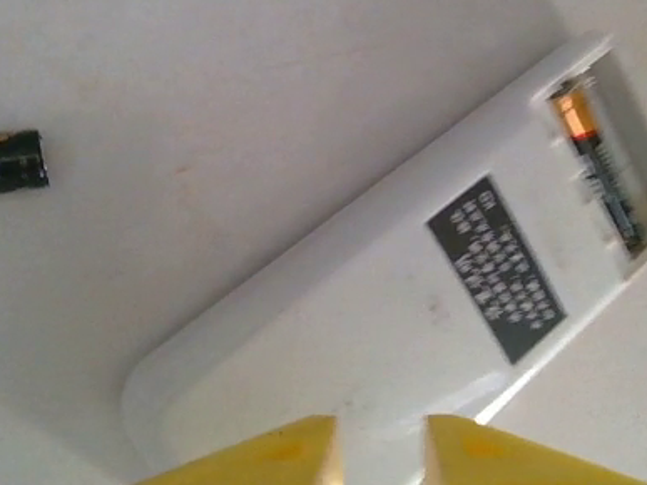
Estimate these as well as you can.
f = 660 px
Query: Ranking the objects by how close they appear to the image's bottom edge, closest first, does the remote control at (370, 321) rank above the batteries at (594, 154)?
Result: yes
Query: To tow the batteries at (594, 154) farther from the remote control at (370, 321), which way should the robot drag it, left or right?
Result: right
Query: To move the batteries at (594, 154) onto the spot of the remote control at (370, 321) by the shortest path, which way does it go in the image, right or left?
Result: left
